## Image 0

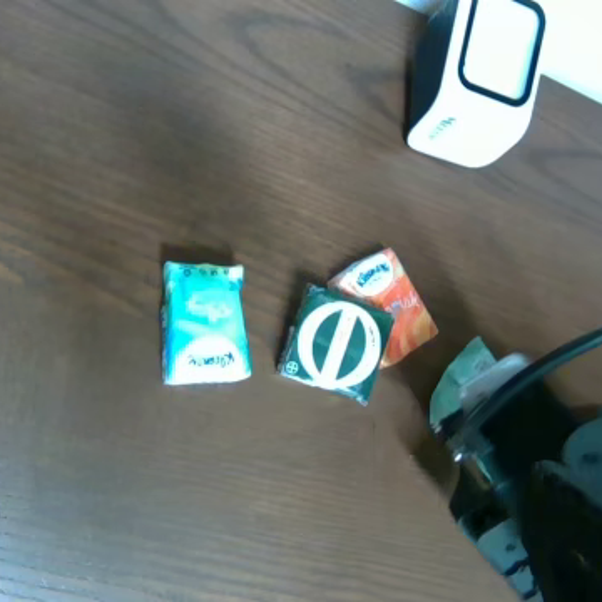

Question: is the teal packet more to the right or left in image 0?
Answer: Left.

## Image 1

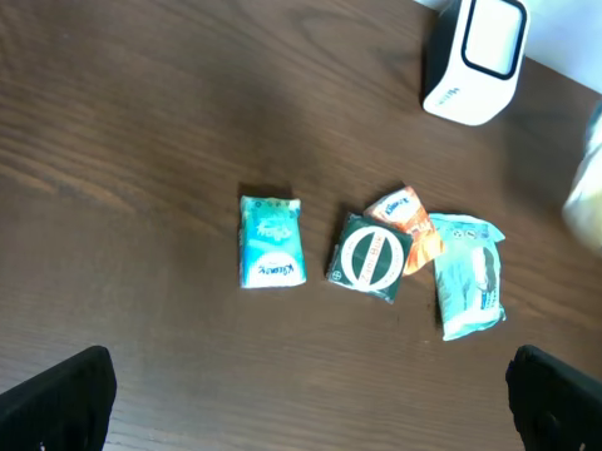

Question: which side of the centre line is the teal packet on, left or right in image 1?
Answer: Right.

